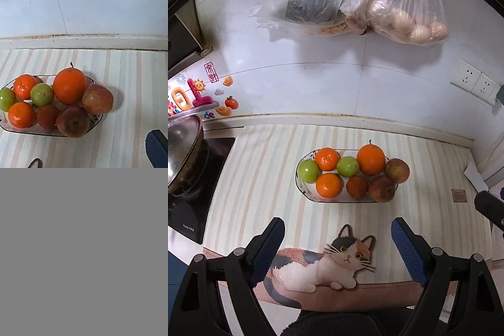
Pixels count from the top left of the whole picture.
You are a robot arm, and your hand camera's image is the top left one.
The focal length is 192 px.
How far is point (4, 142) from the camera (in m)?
0.44
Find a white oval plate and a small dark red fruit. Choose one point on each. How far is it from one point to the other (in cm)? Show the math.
White oval plate: pixel (0, 119), depth ≈ 45.2 cm
Small dark red fruit: pixel (47, 117), depth ≈ 39.4 cm
Gap in the image plane ≈ 12.8 cm
Depth gap = 45.2 - 39.4 = 5.8 cm
Total distance = sqrt(gap in the image plane^2 + depth gap^2) = sqrt(12.8^2 + 5.8^2) = 14.1 cm
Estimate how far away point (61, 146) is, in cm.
40.8
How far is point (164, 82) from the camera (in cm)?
44.5
